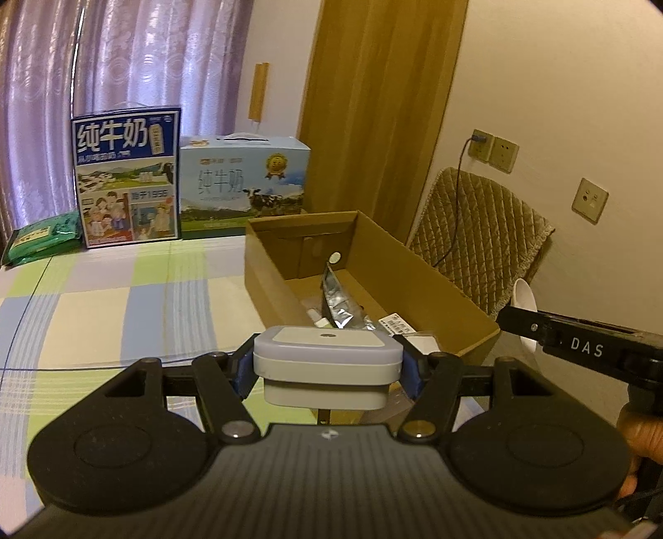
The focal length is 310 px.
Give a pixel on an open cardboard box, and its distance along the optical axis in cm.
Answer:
(430,285), 43.5 cm

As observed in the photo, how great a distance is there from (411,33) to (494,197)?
53.5 centimetres

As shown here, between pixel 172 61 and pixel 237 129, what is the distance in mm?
482

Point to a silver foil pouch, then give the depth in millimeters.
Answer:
(335, 299), 399 millimeters

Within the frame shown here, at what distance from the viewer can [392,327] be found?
462mm

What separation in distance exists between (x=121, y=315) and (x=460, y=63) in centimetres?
113.5

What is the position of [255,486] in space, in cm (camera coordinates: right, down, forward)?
(-1.3, 3.9, 4.3)

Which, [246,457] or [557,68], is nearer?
[246,457]

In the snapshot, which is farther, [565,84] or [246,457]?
[565,84]

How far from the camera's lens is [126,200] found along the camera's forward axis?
0.508 meters

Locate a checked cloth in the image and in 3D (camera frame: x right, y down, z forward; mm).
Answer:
(103, 306), at (-373, 69, 408)

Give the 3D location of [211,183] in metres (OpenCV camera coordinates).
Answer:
(-0.237, -0.162, 0.576)

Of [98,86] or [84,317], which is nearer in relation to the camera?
[84,317]

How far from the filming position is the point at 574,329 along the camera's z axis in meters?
0.124

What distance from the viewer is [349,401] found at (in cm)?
11.9

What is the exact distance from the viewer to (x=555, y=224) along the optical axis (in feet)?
2.127

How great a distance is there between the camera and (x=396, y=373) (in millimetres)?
115

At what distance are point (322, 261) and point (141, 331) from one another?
0.344m

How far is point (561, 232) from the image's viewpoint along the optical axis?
2.080 ft

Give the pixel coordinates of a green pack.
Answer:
[41,238]

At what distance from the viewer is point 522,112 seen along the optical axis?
666 millimetres
